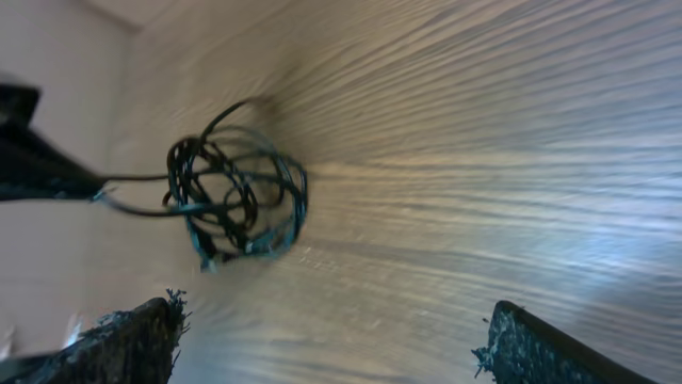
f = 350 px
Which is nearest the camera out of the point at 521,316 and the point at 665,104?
The point at 521,316 is closest.

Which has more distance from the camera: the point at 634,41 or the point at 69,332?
The point at 69,332 is further.

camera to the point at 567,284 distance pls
Around 19.5 centimeters.

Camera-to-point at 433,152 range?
About 26.4 centimeters from the camera.

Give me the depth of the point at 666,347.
It's about 16.6 centimeters away.

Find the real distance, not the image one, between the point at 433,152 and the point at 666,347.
Roughly 16.7 centimeters in a straight line.

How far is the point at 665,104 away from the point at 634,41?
That's roughly 4.1 centimeters.

